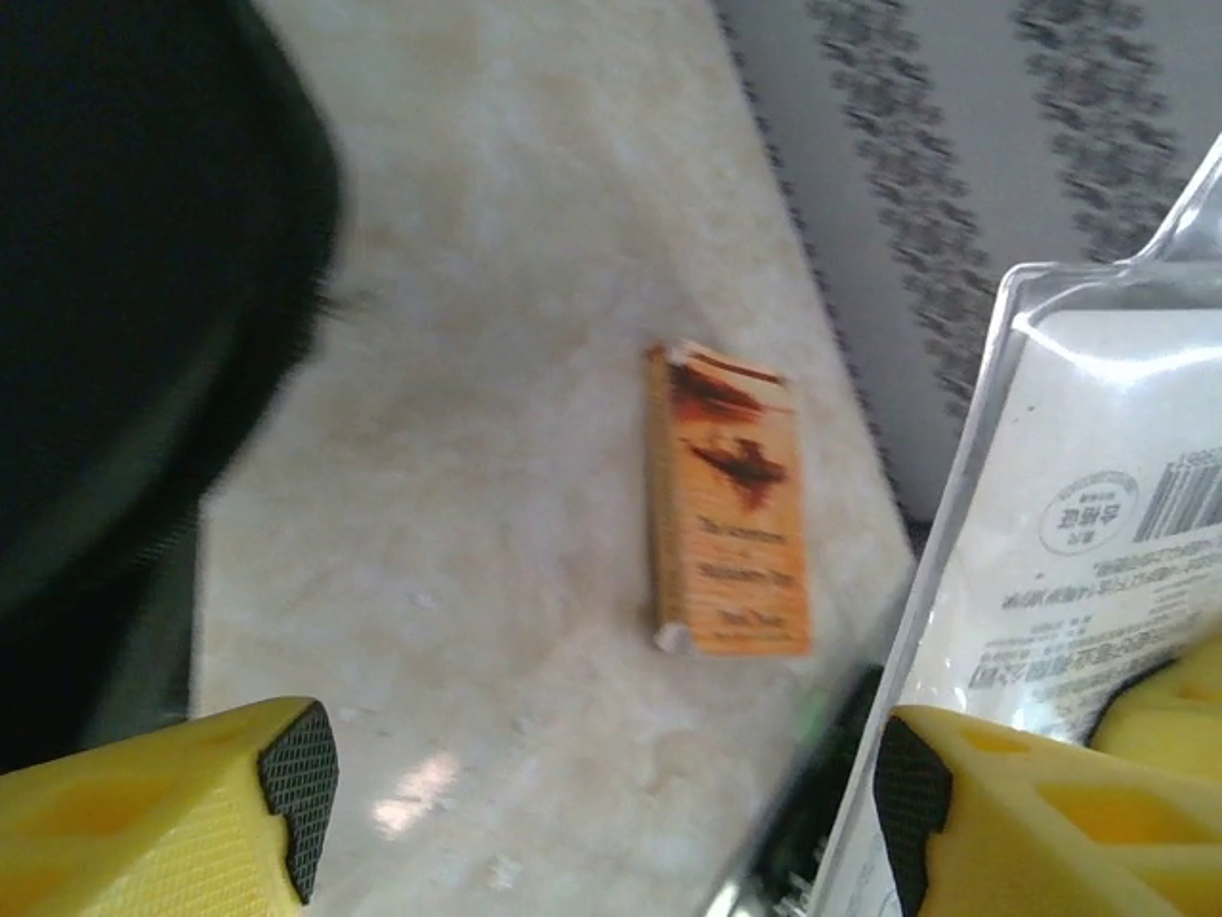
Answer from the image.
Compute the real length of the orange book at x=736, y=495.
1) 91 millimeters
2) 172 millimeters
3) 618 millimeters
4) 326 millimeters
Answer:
2) 172 millimeters
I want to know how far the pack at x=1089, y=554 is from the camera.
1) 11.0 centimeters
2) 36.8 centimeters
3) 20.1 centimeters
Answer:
1) 11.0 centimeters
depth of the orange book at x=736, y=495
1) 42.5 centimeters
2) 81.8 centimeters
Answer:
1) 42.5 centimeters
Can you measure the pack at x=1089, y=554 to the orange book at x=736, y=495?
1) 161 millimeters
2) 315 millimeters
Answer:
2) 315 millimeters
